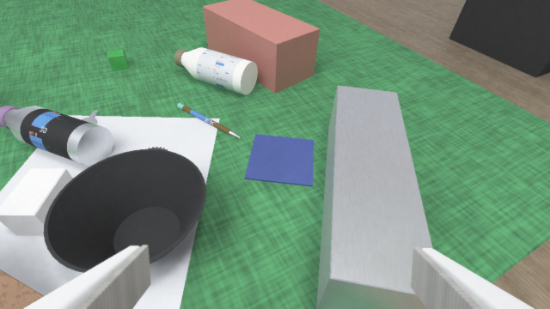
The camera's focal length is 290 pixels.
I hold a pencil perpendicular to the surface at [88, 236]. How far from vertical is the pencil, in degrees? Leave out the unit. 60
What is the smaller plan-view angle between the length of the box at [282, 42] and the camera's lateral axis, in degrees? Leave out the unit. 48
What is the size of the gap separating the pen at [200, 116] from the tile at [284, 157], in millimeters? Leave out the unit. 19
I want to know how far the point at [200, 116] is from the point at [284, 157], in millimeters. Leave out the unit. 144
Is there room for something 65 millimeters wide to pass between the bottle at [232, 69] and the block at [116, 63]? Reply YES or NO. YES
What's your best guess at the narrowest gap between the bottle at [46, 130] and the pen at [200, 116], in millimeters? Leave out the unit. 109
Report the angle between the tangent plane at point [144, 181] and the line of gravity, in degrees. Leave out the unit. 30
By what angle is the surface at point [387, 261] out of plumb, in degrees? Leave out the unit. 90
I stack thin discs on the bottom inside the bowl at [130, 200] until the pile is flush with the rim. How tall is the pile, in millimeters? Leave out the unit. 55
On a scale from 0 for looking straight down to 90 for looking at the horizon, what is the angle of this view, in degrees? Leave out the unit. 45
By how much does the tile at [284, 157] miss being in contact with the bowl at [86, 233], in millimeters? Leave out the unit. 74
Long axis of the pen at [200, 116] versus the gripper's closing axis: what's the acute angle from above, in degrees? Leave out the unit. 35
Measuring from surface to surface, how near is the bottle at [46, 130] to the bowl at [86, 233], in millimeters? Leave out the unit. 62
